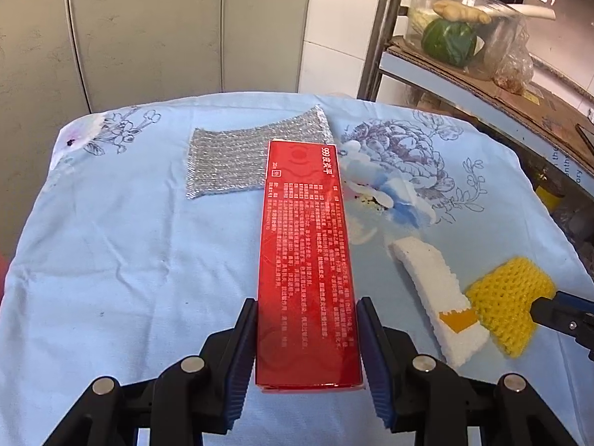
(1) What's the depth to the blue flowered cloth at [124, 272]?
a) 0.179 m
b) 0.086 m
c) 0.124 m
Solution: a
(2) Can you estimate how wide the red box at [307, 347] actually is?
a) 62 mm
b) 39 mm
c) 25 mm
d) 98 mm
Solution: b
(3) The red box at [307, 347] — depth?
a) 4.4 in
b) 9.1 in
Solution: a
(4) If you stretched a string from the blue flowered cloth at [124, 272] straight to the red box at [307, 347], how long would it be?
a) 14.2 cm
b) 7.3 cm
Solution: a
